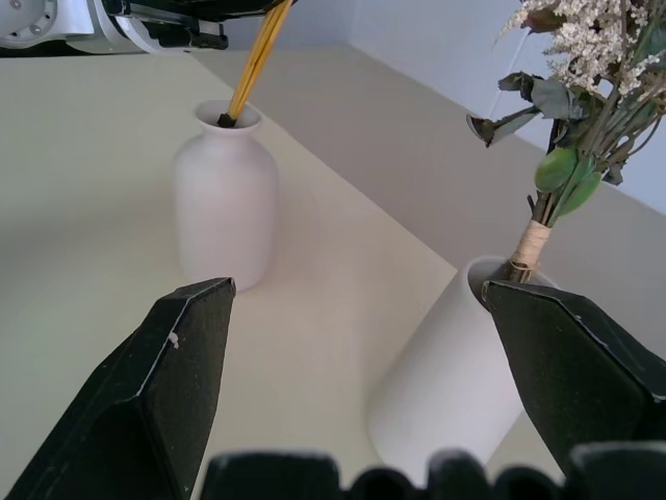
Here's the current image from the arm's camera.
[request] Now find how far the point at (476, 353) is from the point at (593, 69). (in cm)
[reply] 13.2 centimetres
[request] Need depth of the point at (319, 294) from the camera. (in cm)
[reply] 36.4 centimetres
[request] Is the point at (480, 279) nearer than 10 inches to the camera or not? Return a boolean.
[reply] true
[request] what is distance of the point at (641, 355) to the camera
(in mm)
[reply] 64 millimetres
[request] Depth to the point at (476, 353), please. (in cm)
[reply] 19.8 centimetres
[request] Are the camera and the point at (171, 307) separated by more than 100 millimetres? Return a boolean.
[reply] false
